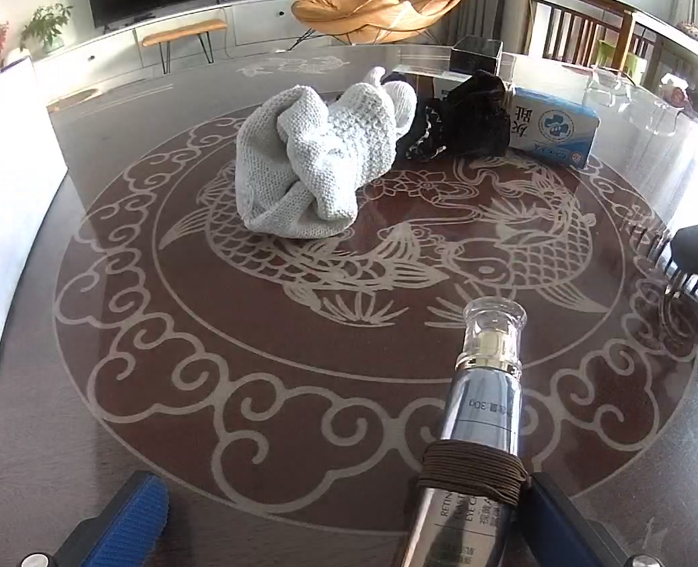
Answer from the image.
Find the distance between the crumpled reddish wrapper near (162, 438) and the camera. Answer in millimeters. I can't tell, because I don't see any crumpled reddish wrapper.
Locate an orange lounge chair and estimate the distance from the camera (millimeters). (390, 5), 1527 mm
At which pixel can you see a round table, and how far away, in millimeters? (134, 362), 137 mm
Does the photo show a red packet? no
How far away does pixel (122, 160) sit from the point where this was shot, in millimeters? about 258 mm
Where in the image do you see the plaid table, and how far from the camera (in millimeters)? This photo doesn't show any plaid table.
